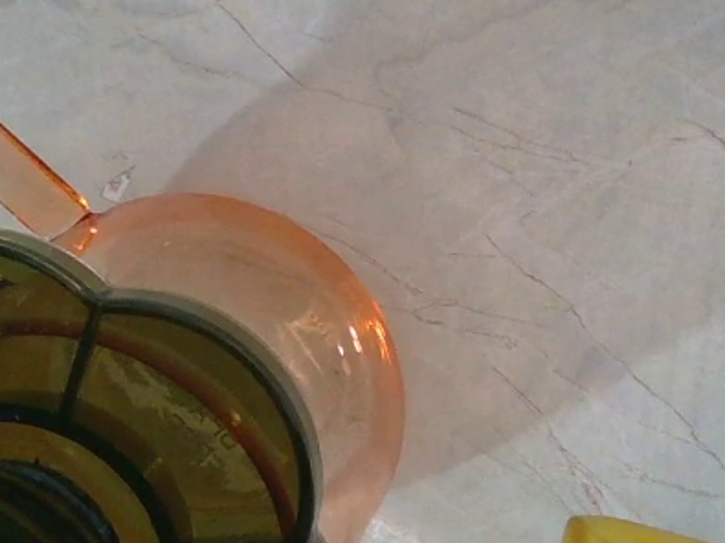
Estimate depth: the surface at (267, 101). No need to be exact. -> ~18 cm.
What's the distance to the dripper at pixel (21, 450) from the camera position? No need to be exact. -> ~9 cm.
